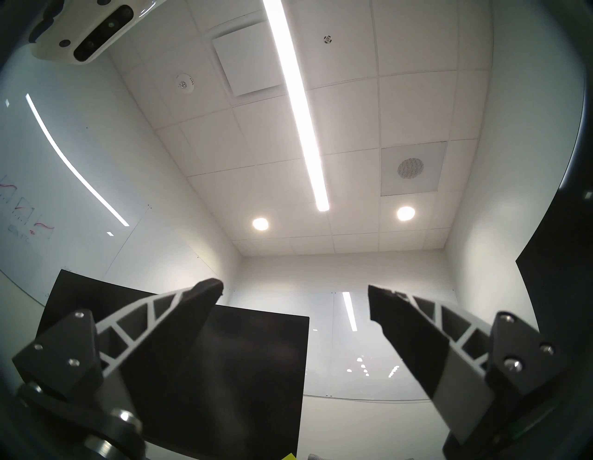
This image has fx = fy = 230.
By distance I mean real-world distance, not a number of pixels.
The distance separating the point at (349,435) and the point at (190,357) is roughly 8 feet.
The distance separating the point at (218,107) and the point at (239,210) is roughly 4 feet.
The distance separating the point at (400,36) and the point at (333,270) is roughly 9 feet.
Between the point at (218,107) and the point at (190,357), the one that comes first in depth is the point at (190,357).
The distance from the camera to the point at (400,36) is 4 feet.
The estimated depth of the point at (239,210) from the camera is 10 feet.
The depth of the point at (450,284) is 8 feet.
